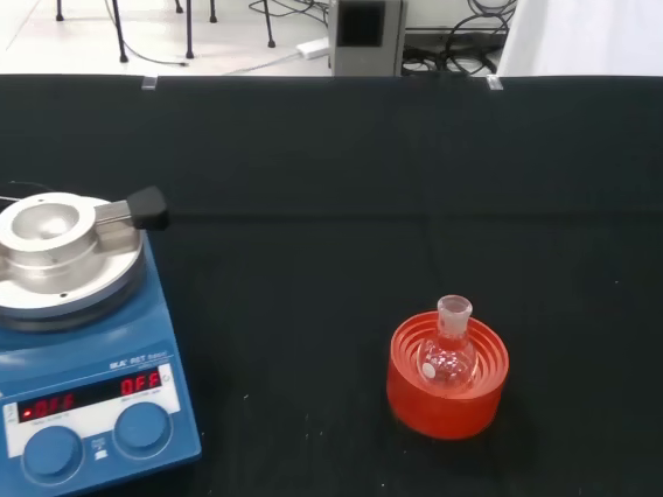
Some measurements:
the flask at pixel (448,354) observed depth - 57.1 cm
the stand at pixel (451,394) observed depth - 55.1 cm
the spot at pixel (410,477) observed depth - 54.7 cm
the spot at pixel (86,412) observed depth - 52.9 cm
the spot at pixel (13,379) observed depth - 53.6 cm
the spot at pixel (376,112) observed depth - 98.1 cm
